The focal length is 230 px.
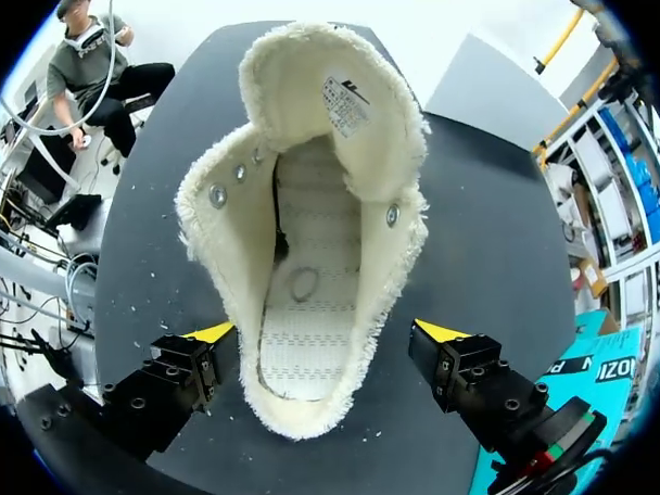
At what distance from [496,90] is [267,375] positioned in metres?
0.41

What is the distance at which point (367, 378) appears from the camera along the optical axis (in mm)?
152

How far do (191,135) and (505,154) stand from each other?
451 mm

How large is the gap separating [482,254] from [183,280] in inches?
11.05

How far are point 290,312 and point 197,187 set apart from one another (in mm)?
102

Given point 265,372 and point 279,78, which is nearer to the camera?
point 279,78

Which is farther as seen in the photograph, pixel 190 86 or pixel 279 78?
pixel 190 86

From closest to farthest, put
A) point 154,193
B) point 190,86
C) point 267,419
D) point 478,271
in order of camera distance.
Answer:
point 267,419, point 154,193, point 478,271, point 190,86

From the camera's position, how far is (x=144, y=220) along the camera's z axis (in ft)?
0.53

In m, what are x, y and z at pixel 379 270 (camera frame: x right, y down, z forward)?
(0.022, 0.010, 0.101)

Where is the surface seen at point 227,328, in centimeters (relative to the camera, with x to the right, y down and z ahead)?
(-5.1, 4.1, 10.2)

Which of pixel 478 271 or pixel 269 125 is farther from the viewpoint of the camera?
pixel 478 271

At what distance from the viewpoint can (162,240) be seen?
0.16m

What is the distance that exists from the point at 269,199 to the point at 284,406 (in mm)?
136

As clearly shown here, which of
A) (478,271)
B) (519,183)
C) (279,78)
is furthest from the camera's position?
(519,183)

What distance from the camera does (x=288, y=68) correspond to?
0.07 meters

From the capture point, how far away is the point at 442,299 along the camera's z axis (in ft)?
0.60

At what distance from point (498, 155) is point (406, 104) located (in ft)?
1.08

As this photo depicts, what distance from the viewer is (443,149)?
242 millimetres

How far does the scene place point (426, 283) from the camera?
0.18 metres

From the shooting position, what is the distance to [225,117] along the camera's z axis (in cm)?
20.8

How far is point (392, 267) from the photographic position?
89 millimetres

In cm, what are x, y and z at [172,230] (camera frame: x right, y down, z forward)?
(-13.5, -1.4, 16.3)
